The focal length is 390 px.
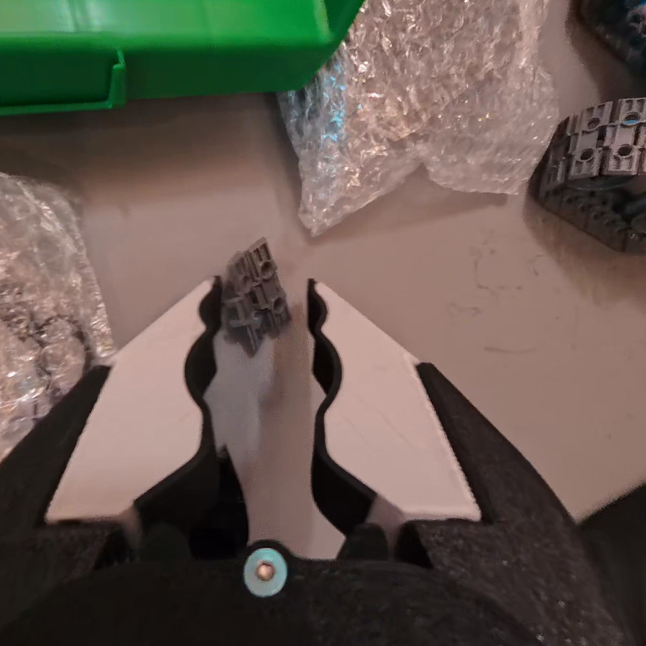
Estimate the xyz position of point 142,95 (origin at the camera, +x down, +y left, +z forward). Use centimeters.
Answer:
(-6.9, 5.6, 11.1)

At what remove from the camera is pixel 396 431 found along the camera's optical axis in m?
0.08

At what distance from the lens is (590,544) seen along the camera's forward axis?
24.5cm

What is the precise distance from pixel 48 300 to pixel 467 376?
0.19m

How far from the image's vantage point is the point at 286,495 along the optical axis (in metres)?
0.17

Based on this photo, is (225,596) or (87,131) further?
(87,131)

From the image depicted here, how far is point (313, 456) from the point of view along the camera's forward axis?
78mm

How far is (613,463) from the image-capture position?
275mm

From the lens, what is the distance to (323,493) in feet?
0.25

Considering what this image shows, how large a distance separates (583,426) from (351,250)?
0.19 m

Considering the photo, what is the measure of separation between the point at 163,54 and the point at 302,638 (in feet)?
0.41

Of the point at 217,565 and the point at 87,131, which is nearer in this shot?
the point at 217,565

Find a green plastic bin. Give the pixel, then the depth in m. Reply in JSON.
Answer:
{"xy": [57, 7], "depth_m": 0.081}

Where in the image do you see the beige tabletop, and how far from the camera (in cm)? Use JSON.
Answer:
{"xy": [434, 308], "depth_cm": 20.5}

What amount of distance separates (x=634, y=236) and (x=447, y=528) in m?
0.28

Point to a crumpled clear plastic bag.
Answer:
(424,72)

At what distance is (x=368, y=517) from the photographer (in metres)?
0.07

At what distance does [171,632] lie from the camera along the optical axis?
0.04 m

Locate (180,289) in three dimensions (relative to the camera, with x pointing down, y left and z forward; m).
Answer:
(-0.013, 0.057, 0.144)
